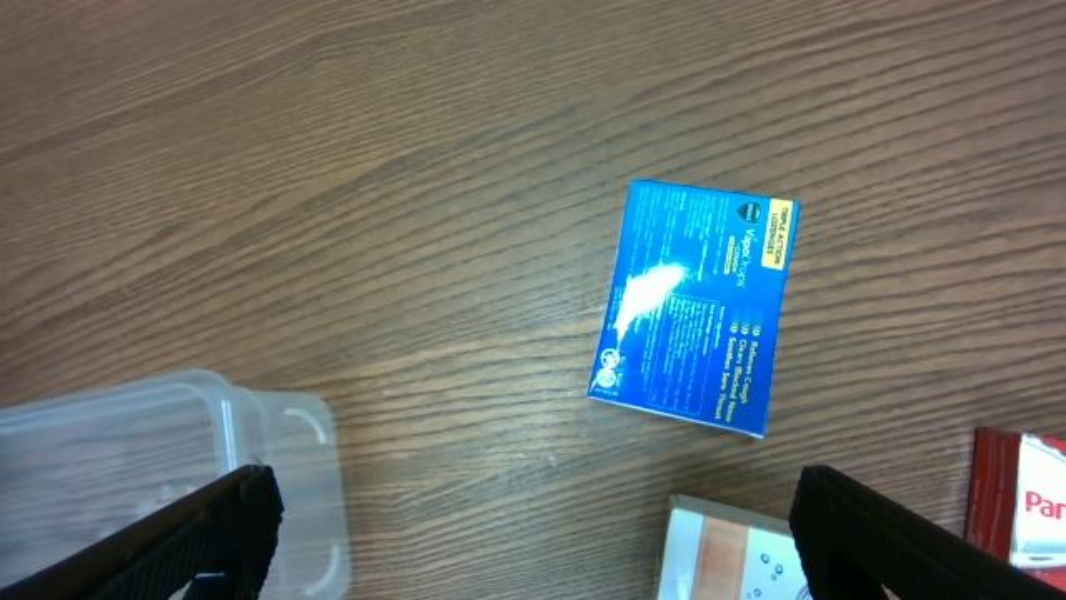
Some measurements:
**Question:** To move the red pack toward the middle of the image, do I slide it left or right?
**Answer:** left

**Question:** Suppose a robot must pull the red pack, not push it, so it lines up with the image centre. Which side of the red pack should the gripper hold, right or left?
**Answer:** left

